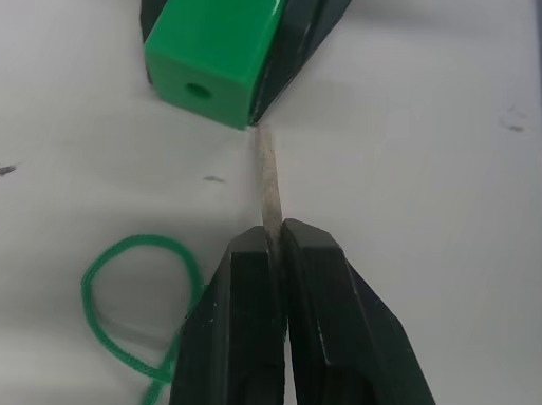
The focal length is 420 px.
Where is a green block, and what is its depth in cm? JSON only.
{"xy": [208, 42], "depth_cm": 10.6}
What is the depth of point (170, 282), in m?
0.117
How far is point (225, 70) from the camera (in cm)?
10.4
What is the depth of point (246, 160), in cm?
12.7
